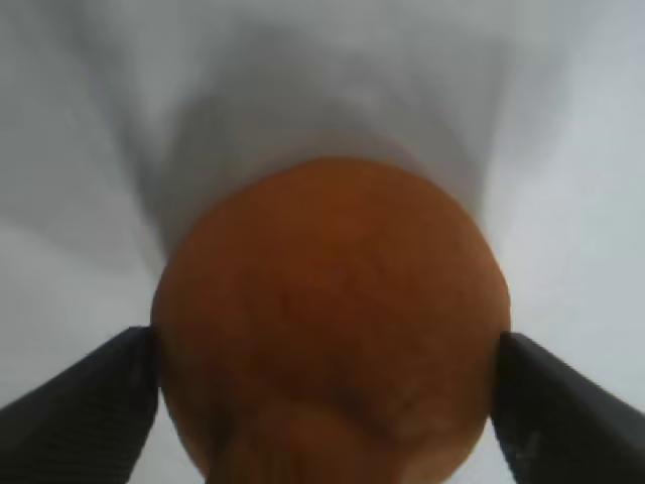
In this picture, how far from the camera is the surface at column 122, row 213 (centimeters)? That's 12.3 cm.
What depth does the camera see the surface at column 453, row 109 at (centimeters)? Estimated at 10.8 cm.
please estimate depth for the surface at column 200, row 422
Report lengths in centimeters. It's roughly 9.7 cm from the lens.
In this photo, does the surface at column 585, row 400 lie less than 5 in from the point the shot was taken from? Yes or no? yes
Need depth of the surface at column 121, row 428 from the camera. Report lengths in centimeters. It's roughly 10.1 cm from the lens.
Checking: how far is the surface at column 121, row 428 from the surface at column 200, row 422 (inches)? It comes to 0.7 in.
